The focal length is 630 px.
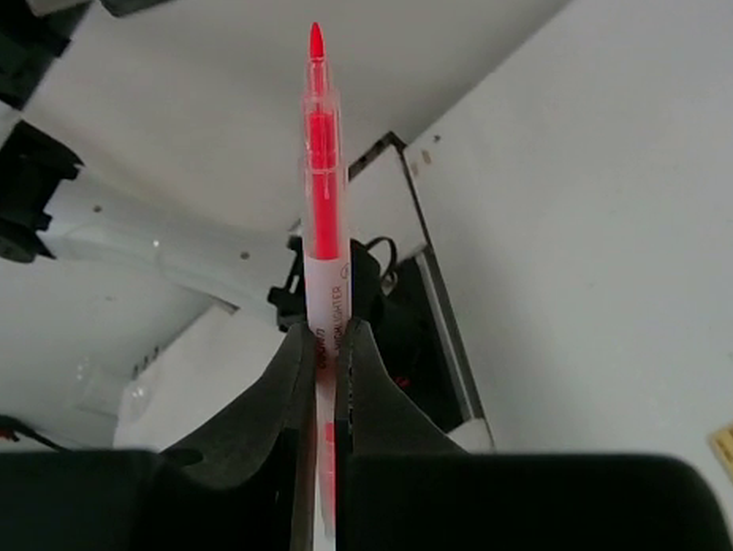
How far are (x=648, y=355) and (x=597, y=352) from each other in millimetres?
36

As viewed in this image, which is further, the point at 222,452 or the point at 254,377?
the point at 254,377

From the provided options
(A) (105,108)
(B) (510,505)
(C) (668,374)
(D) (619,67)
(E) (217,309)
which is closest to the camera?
(B) (510,505)

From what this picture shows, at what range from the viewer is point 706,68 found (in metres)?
0.478

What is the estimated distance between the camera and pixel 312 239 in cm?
12.5

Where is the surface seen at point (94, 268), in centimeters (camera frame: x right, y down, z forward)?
(-38.3, -1.0, 87.2)

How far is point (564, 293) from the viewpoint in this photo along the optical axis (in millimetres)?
476

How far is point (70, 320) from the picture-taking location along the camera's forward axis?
93.8cm

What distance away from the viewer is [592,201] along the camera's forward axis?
49.8 cm

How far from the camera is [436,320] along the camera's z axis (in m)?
0.559

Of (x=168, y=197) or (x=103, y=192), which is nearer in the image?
(x=103, y=192)

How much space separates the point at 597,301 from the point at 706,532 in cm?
44.6

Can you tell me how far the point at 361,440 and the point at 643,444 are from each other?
0.354 metres

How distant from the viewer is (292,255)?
0.475 m

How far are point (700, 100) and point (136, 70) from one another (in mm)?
566

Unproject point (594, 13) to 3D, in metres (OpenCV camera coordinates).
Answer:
(0.226, -0.259, 0.610)

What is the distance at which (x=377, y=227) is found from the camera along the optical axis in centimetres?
70.1

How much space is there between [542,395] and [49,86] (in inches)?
24.28

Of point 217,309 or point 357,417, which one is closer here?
point 357,417

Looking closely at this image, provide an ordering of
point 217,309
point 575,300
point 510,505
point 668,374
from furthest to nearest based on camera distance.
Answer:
point 217,309
point 575,300
point 668,374
point 510,505

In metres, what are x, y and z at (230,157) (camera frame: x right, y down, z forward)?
(-0.172, -0.149, 0.781)

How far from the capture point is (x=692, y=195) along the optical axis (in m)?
0.436

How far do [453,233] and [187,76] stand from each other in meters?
0.357
